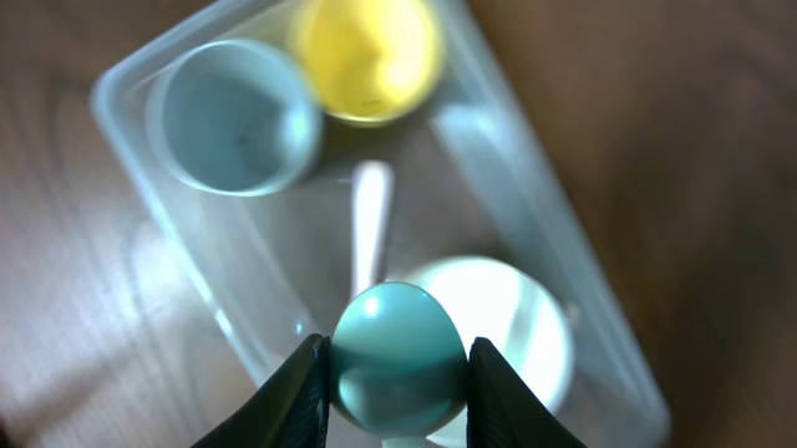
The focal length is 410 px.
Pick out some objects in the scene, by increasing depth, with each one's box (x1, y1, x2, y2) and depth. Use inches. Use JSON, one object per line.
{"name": "yellow cup", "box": [290, 0, 443, 126], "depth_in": 9.9}
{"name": "white bowl", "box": [403, 256, 574, 447], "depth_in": 9.9}
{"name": "white plastic utensil", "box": [351, 161, 395, 299], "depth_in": 12.1}
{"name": "clear plastic bin", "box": [92, 0, 669, 448], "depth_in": 12.3}

